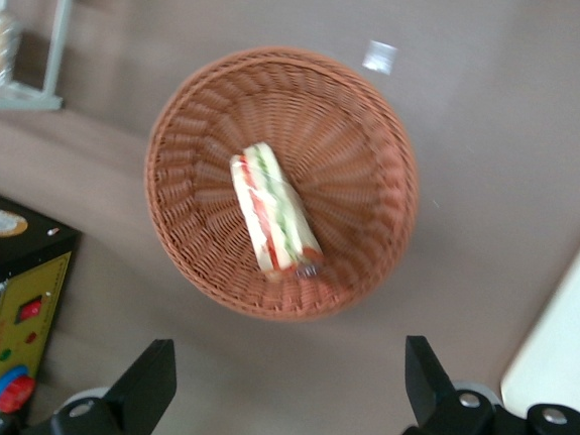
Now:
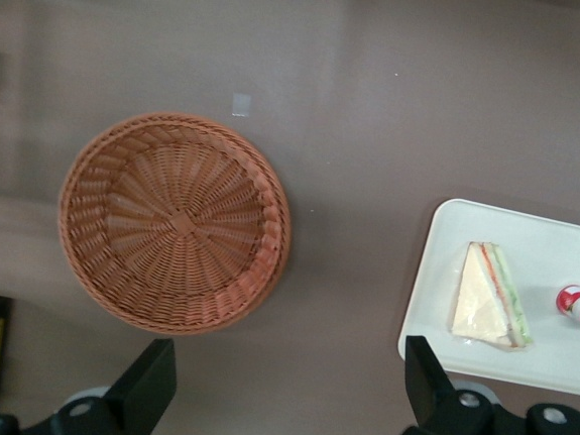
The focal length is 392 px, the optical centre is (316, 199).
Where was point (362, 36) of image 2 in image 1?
out of view
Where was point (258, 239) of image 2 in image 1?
[366, 226]
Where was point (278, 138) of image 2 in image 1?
[416, 107]
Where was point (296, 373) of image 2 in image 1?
[370, 387]
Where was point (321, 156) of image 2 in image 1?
[463, 139]
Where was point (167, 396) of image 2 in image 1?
on the gripper
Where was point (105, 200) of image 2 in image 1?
[199, 143]
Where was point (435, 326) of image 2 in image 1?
[554, 374]
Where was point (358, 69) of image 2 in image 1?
[539, 35]
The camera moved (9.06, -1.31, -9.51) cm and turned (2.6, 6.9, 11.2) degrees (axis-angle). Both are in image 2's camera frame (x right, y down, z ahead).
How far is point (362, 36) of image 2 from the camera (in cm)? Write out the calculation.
Same point in image 1: out of view, so can't triangulate
Depth ~ 53.2 cm
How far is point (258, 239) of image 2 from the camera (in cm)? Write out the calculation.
Same point in image 1: (366, 226)
Lens distortion: small
Corrected for the turn = (366, 226) rotated by (-2.6, -6.9, -11.2) degrees = (325, 238)
Parallax in x = 325 - 258 = 67 px
Pixels from centre = 325 - 316 = 9 px
Depth = (focal length * move right - pixels from centre * move ahead) / parallax = (392 * 9.06 - 9 * (-9.51)) / 67 = (3551.52 - (-85.59)) / 67 = 3637.11 / 67 = 54.3 cm
